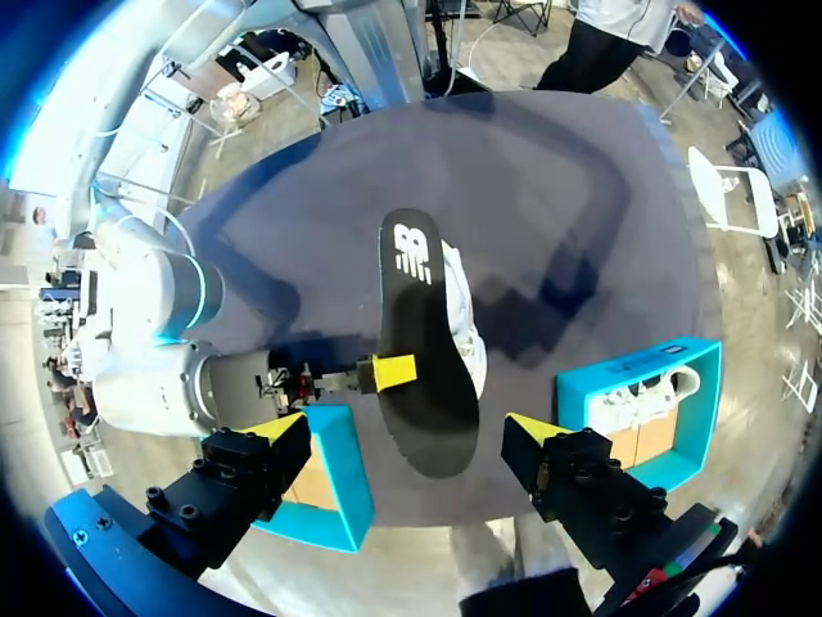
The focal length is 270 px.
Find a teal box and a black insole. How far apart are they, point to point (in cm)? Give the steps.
Teal box: at (629, 369), depth ~ 33.8 cm
Black insole: at (432, 411), depth ~ 23.1 cm
Gap in the image plane ~ 35.1 cm
Depth gap = 33.8 - 23.1 = 10.7 cm
Total distance = sqrt(gap in the image plane**2 + depth gap**2) = sqrt(35.1**2 + 10.7**2) = 36.7 cm
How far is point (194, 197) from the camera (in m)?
1.610
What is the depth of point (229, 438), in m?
0.069
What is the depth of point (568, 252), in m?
0.444
